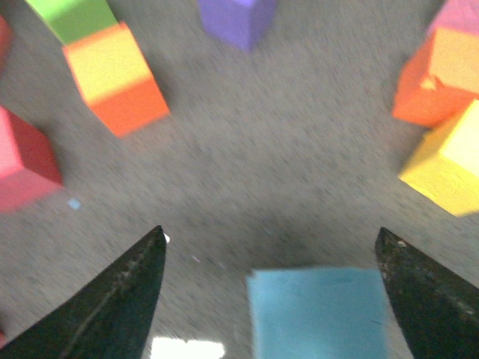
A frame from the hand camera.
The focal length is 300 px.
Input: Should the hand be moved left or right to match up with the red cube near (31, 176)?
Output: left
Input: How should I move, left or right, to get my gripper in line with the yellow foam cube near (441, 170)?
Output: right
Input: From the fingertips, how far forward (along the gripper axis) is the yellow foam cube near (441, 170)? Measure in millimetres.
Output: approx. 127 mm
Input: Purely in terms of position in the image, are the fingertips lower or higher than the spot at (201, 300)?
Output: higher
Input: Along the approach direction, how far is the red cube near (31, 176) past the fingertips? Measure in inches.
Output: approx. 5.3 in
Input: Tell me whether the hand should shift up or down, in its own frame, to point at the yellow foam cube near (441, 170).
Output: down
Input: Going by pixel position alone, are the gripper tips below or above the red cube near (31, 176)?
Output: below
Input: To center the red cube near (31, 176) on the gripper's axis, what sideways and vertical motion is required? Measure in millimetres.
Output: 179 mm to the left; 48 mm down
